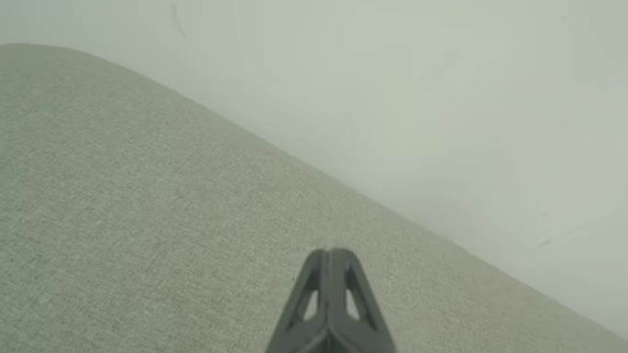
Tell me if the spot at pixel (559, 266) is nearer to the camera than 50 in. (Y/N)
Y

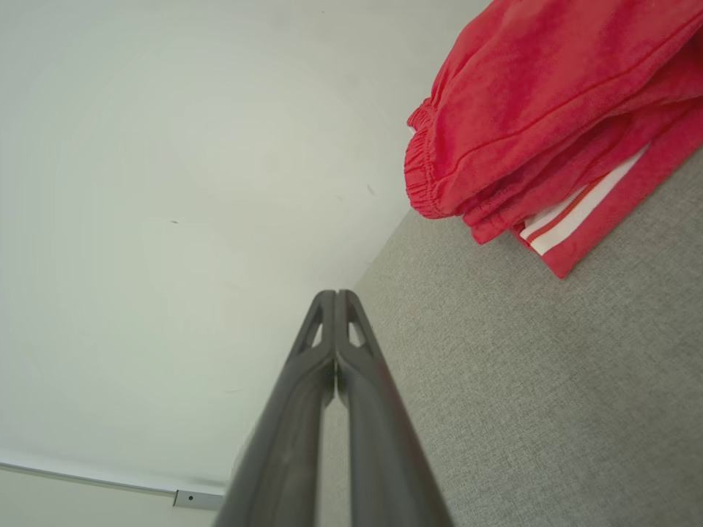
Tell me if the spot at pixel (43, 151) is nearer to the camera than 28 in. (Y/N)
Y

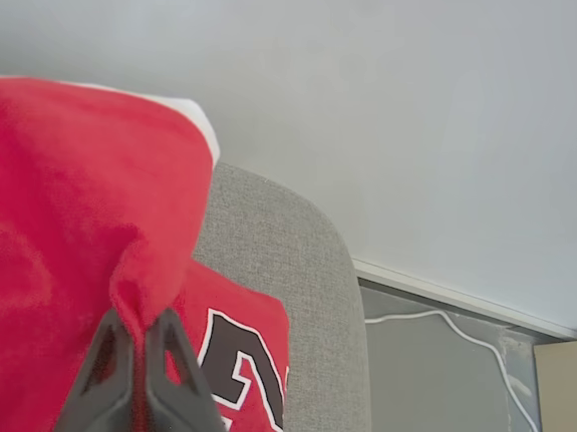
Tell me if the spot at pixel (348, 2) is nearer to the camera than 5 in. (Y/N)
N

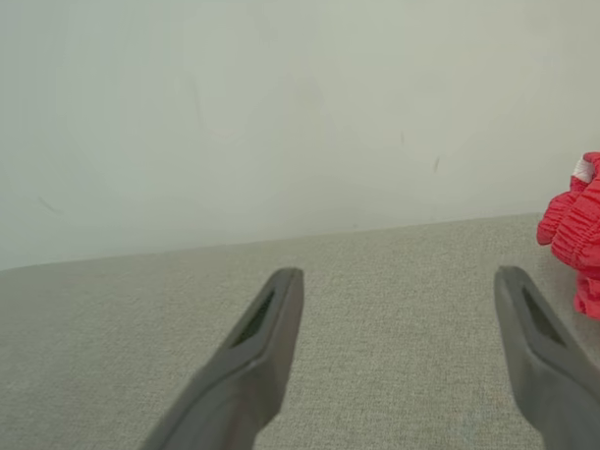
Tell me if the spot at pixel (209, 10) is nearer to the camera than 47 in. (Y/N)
Y

